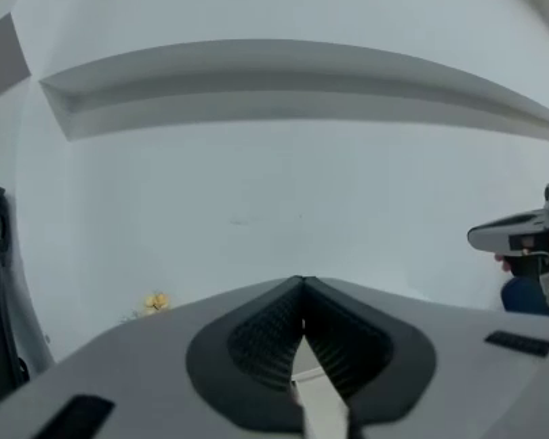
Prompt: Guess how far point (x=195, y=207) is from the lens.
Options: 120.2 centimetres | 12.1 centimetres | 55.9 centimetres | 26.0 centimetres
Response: 55.9 centimetres

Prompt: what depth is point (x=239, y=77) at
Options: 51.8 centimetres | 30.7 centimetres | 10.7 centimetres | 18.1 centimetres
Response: 51.8 centimetres

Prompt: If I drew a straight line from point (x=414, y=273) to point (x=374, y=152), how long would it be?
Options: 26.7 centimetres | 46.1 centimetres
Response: 46.1 centimetres

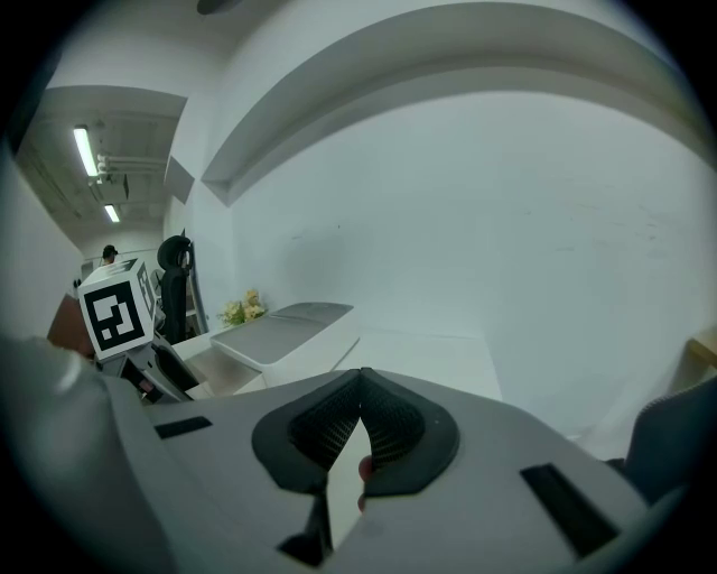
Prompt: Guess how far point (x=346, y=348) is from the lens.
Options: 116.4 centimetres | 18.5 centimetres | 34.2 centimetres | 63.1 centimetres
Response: 34.2 centimetres

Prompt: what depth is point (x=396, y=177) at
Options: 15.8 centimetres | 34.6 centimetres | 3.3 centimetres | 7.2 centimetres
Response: 34.6 centimetres

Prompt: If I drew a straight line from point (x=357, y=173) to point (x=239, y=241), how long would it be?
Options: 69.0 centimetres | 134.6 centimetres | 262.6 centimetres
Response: 69.0 centimetres

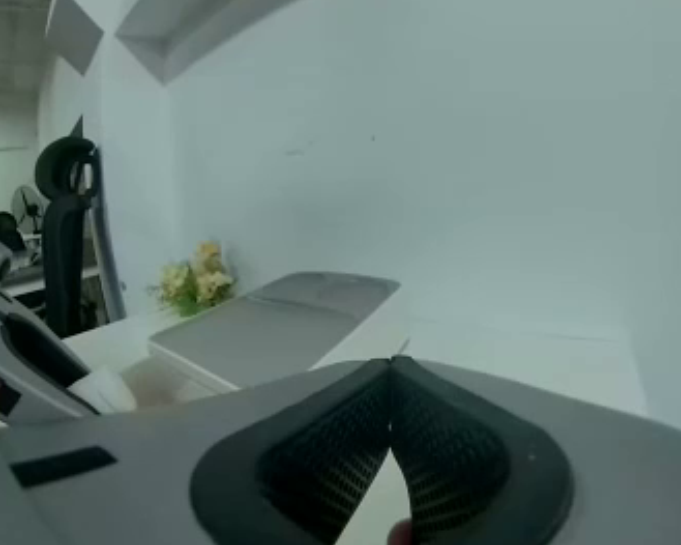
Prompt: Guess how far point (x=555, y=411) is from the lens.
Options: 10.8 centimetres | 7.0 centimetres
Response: 7.0 centimetres

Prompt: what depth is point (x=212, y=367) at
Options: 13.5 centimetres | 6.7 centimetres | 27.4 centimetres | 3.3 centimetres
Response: 27.4 centimetres

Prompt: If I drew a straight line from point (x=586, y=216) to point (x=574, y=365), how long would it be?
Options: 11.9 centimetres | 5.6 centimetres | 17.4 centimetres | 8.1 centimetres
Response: 17.4 centimetres

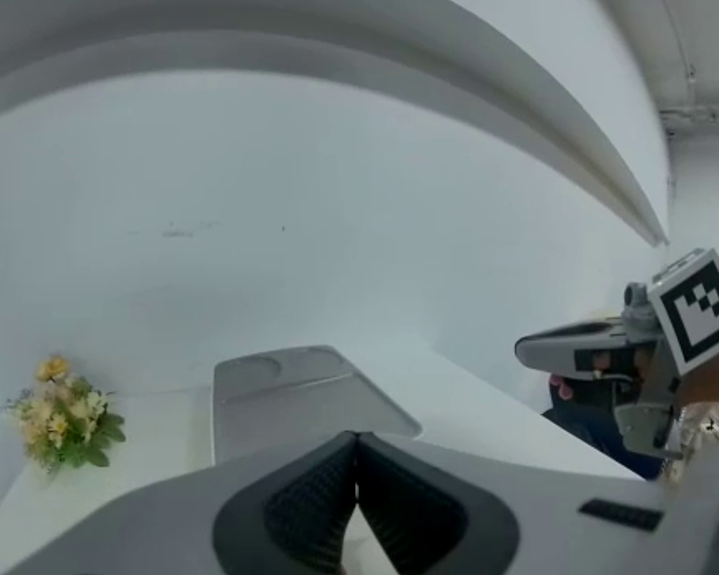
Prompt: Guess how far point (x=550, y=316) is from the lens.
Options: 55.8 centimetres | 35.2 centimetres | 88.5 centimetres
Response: 88.5 centimetres

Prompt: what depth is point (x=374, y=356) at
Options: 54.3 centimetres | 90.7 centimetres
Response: 54.3 centimetres

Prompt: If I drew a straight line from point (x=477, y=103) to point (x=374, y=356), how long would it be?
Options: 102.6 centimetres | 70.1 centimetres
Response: 70.1 centimetres

